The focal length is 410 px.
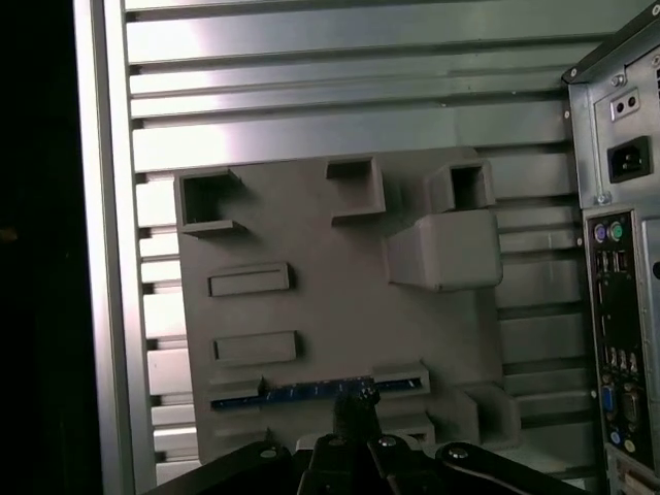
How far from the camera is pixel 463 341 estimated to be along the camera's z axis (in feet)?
0.94

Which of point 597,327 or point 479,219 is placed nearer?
point 479,219

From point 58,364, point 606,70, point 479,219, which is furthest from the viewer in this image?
point 58,364

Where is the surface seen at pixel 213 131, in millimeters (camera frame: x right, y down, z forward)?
(-82, -87, 293)

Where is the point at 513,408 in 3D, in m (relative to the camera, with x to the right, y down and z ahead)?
(0.114, 0.096, 0.250)

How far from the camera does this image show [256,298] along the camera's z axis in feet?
0.93

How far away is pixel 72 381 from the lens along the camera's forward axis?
1.06m

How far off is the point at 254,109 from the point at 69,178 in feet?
3.31

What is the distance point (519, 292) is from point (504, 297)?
11 mm

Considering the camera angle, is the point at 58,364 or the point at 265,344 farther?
the point at 58,364

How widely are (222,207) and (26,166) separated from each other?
1.09 m

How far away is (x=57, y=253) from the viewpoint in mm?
1070

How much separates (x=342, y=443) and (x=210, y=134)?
0.24 meters

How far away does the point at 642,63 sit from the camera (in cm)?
24.4

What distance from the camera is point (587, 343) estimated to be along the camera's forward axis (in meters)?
0.29

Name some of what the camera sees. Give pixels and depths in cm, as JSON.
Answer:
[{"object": "grey fixture plate", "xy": [309, 310], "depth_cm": 28.4}]

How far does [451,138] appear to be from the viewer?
297 mm

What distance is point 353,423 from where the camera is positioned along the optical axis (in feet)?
0.46
